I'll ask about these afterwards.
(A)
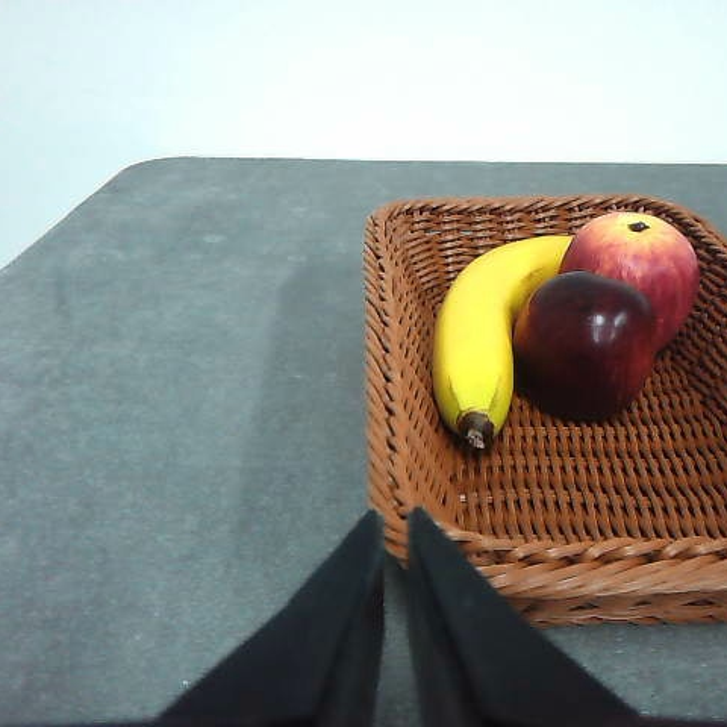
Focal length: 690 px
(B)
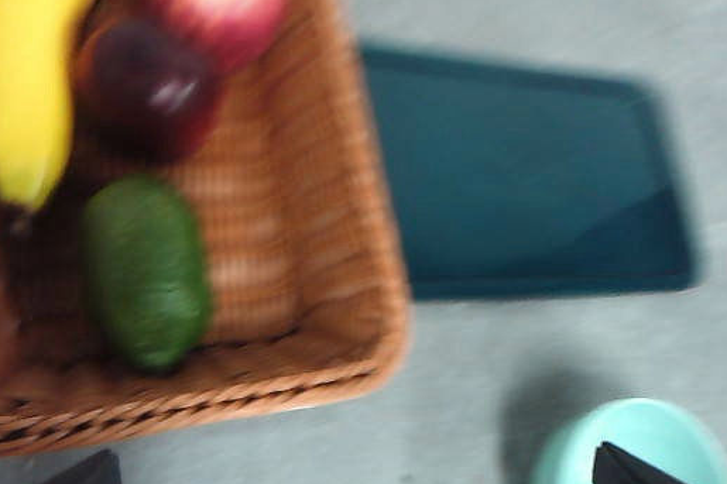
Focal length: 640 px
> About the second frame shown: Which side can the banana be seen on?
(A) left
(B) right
(A) left
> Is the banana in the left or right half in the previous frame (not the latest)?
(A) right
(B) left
(A) right
